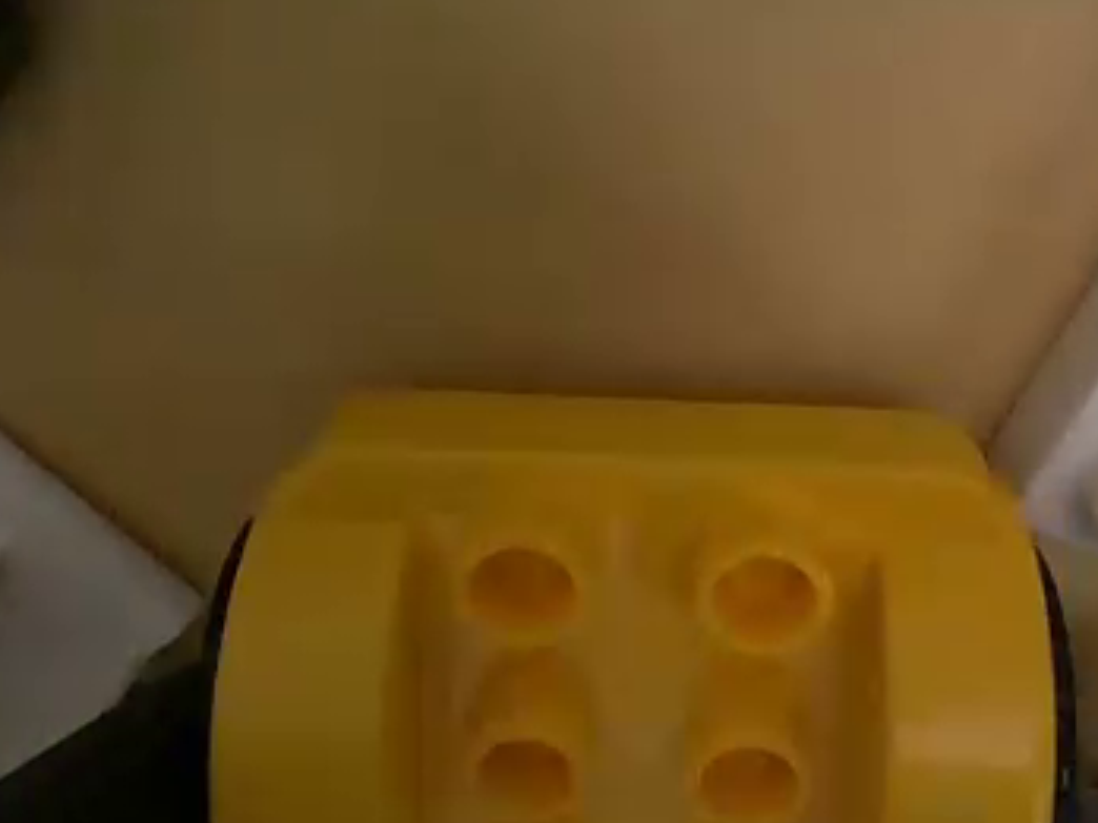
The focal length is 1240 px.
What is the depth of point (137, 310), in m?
0.100
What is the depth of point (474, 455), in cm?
8.5
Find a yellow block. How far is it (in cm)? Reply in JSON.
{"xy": [635, 553], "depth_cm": 7.9}
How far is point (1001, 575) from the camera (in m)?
0.079
